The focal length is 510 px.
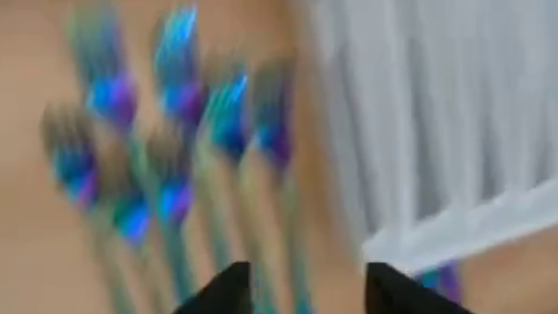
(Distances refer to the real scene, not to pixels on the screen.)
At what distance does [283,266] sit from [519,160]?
21.2cm

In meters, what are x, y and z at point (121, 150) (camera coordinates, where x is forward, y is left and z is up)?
(0.275, 0.086, 0.003)

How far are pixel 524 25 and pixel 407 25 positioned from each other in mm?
112

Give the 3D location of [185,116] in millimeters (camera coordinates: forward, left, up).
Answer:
(291, 54, 23)

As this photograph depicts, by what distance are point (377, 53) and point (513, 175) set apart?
149mm

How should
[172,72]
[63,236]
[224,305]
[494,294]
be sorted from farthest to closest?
[494,294] > [172,72] > [63,236] > [224,305]

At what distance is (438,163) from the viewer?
1.186 feet

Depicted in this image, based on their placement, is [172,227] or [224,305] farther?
[172,227]

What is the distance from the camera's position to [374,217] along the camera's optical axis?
0.339 meters

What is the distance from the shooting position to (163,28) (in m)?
0.288

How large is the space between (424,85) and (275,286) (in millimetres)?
173

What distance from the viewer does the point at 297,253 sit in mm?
318

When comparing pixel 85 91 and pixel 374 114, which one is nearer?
pixel 85 91

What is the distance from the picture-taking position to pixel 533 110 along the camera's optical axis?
0.405m

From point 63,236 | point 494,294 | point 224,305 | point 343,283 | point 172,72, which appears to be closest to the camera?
point 224,305

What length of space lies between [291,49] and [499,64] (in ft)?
0.566

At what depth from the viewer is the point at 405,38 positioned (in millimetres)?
355

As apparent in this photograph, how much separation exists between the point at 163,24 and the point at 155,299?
155mm

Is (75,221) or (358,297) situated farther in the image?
(358,297)

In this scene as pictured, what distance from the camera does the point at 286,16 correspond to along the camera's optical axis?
1.053ft

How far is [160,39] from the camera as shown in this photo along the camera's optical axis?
11.30 inches

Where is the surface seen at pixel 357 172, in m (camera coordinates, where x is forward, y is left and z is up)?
(0.335, -0.051, -0.011)

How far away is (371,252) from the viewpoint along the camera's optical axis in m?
0.337
